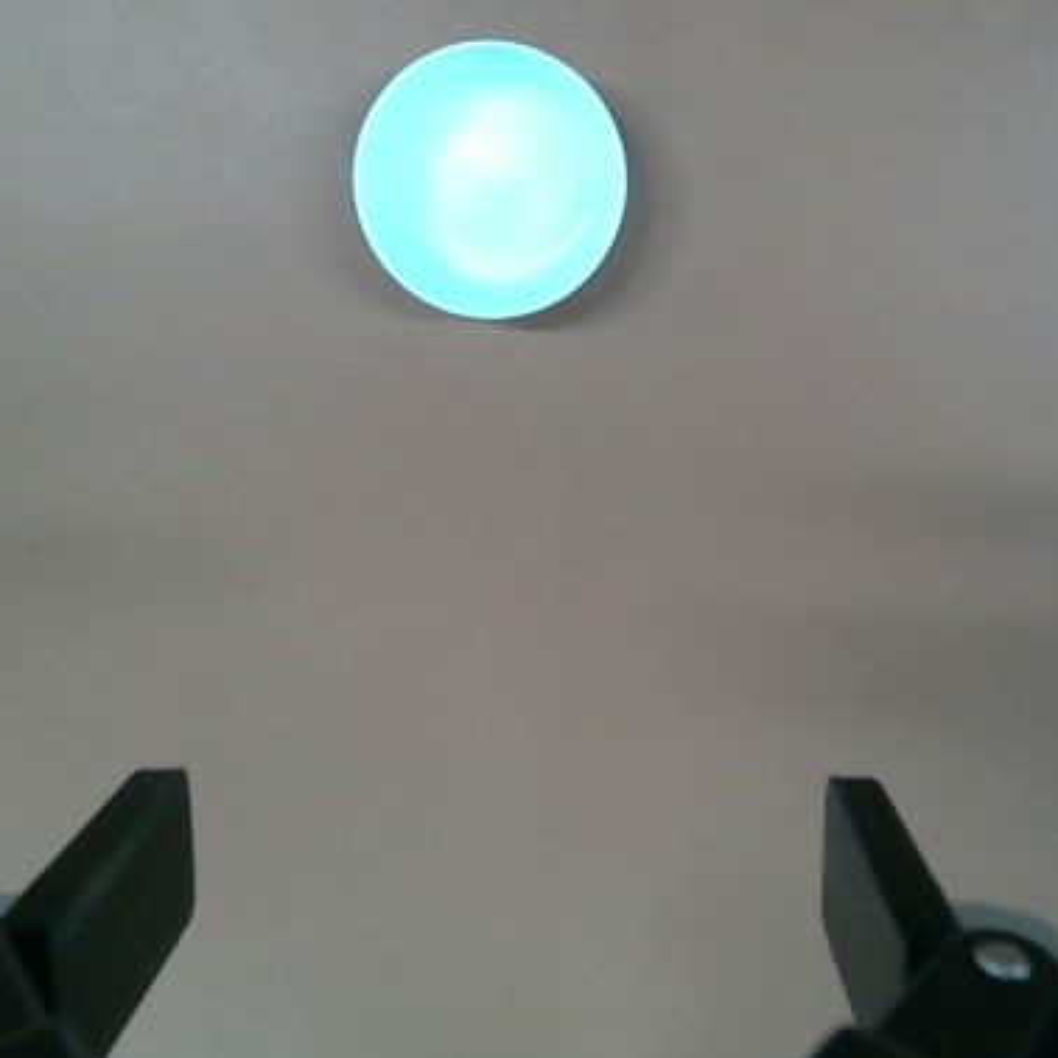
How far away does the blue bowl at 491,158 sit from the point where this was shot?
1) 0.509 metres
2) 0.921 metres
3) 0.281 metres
1) 0.509 metres
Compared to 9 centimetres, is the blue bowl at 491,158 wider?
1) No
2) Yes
2) Yes
